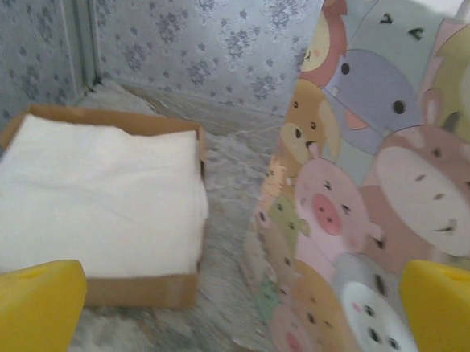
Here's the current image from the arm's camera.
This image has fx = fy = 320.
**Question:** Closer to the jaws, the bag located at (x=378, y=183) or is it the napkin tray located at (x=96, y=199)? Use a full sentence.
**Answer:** The hand is nearer to either the bag located at (x=378, y=183) or the napkin tray located at (x=96, y=199), and that one is the bag.

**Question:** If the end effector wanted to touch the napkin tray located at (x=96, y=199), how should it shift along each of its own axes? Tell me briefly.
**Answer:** Go 0.140 m left, 0.096 m down and 0.189 m forward.

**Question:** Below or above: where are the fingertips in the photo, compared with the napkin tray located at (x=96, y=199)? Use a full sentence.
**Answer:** In the photo, the fingertips are below the napkin tray located at (x=96, y=199).

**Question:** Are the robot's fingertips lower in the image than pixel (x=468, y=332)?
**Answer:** No.

